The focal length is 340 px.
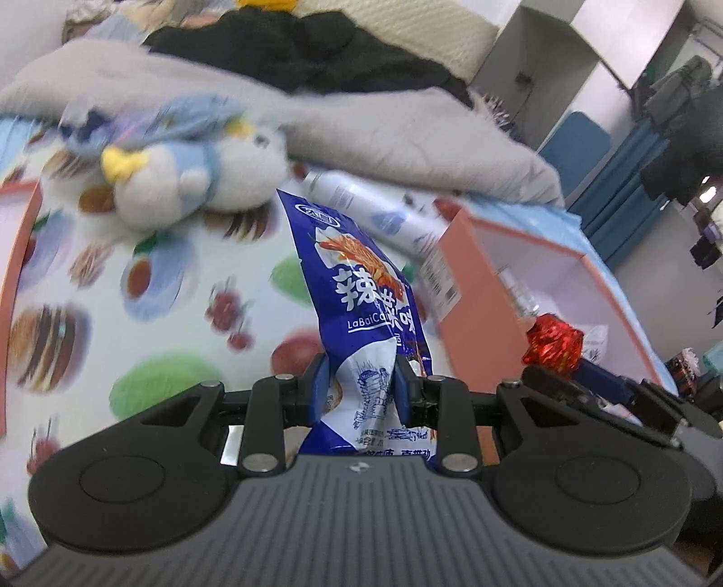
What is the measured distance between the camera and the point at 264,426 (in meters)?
0.07

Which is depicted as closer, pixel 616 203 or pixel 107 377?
pixel 107 377

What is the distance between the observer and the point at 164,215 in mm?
309

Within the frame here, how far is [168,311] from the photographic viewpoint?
29.2 centimetres

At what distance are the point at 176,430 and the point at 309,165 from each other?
546 mm

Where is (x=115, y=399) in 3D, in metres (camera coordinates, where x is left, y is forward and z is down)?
(0.205, 0.215, 0.096)

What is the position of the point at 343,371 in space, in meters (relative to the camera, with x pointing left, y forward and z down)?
(0.007, 0.141, 0.037)

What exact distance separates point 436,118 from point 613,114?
6.053 ft

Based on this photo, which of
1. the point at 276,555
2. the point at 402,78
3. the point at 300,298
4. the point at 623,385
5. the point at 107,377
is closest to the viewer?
the point at 276,555

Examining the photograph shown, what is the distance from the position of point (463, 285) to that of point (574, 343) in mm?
192

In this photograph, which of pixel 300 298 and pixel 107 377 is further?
pixel 300 298

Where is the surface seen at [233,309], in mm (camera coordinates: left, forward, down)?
(130, 326, 26)

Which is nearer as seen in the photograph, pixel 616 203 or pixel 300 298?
pixel 300 298

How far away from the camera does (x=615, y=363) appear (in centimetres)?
44.9

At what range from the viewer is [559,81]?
1.54 m

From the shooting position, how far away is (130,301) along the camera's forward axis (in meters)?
0.28

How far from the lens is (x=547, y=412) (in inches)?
3.14

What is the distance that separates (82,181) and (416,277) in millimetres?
500

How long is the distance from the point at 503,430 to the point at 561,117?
2.16 metres

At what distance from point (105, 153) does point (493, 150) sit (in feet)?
2.53

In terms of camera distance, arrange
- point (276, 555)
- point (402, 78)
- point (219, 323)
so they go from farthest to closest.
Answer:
point (402, 78), point (219, 323), point (276, 555)

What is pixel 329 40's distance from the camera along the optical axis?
64.8 centimetres

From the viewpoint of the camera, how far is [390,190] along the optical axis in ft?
1.96
